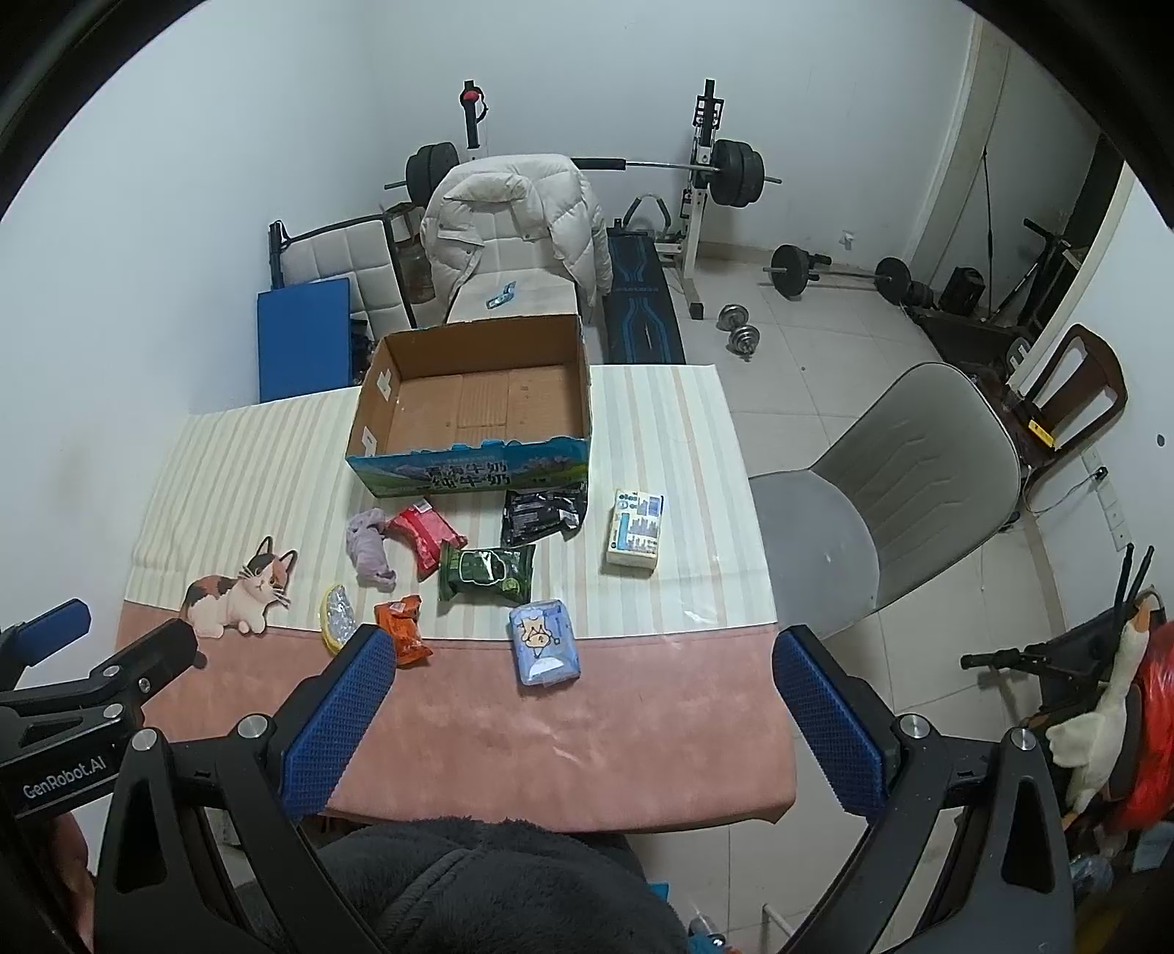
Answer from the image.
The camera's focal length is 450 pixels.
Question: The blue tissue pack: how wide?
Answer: 3.0 inches.

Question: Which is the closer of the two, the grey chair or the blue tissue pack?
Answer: The blue tissue pack.

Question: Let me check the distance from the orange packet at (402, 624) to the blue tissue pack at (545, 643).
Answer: 7.2 inches.

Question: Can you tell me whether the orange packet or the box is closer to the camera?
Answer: The orange packet.

